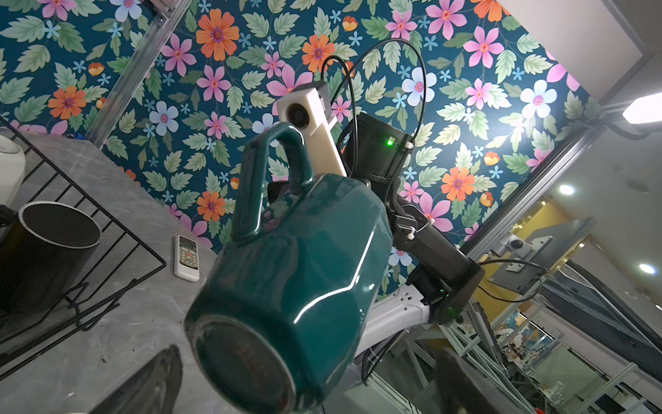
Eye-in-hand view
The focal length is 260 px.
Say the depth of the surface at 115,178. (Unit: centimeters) roughly 62.7 cm
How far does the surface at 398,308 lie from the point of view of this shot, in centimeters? roughly 43.2 cm
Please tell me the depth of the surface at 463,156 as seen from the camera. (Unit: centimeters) roughly 75.3 cm
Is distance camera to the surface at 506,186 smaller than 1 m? yes
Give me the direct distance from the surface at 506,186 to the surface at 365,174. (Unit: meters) roughly 0.634 m
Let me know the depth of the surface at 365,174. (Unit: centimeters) roughly 30.6 cm
